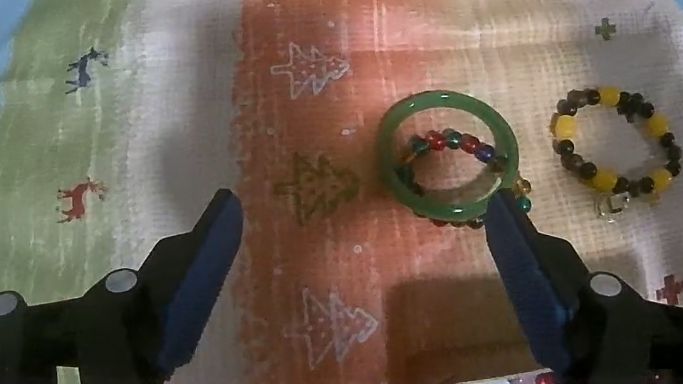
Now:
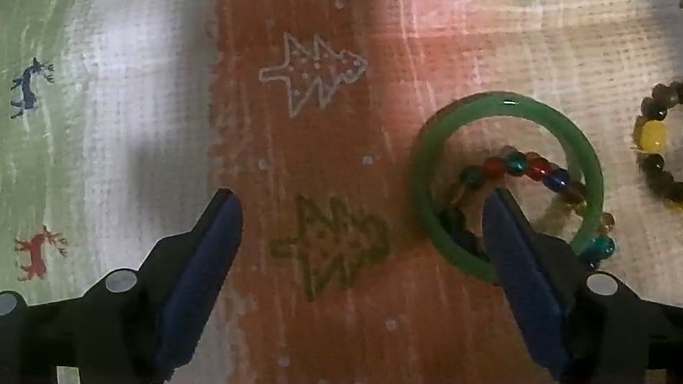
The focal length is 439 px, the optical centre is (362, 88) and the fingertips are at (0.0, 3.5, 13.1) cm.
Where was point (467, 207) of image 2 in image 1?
[416, 167]
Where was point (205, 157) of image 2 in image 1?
[228, 125]
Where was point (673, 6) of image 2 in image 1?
[589, 32]
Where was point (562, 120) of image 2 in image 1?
[492, 112]
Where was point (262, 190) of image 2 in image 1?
[269, 148]
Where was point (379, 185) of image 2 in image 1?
[354, 149]
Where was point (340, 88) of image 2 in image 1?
[329, 82]
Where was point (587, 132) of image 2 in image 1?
[511, 122]
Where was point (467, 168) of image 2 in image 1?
[418, 141]
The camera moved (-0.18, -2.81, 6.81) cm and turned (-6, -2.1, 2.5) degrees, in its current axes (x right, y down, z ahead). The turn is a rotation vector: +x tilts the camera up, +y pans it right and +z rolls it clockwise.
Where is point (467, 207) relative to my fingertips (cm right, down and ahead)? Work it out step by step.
In image 1: (416, 167)
Lens distortion: small
With the camera's turn undone = (416, 167) rotated by (6, 2.1, -2.5) degrees = (434, 118)
Disparity in y = 118 - 207 = -89 px
Pixels from centre = 118 - 88 = 30 px
Depth = (focal length * move down - pixels from centre * move ahead) / disparity = (439 * (-2.81) - 30 * 6.81) / (-89) = (-1233.59 - 204.3) / (-89) = -1437.89 / (-89) = 16.2 cm
Right of the camera ≈ 4.0 cm
Down from the camera ≈ 4.6 cm
Offset = (right, down, depth) - fingertips = (4.0, 4.6, 16.2) - (0.0, 3.5, 13.1) = (4.0, 1.1, 3.1) cm
Is that point where the fingertips would close? no
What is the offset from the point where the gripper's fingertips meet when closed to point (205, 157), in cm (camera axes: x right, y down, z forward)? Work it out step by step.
In image 1: (228, 125)
Lens distortion: small
With the camera's turn undone = (228, 125) rotated by (6, 2.1, -2.5) degrees = (247, 84)
Disparity in y = 84 - 157 = -73 px
Pixels from centre = 84 - 88 = -4 px
Depth = (focal length * move down - pixels from centre * move ahead) / disparity = (439 * (-2.81) - (-4) * 6.81) / (-73) = (-1233.59 - (-27.24)) / (-73) = -1206.35 / (-73) = 16.5 cm
Right of the camera ≈ -6.2 cm
Down from the camera ≈ 2.7 cm
Offset = (right, down, depth) - fingertips = (-6.2, 2.7, 16.5) - (0.0, 3.5, 13.1) = (-6.2, -0.8, 3.4) cm
Is that point where the fingertips would close? no
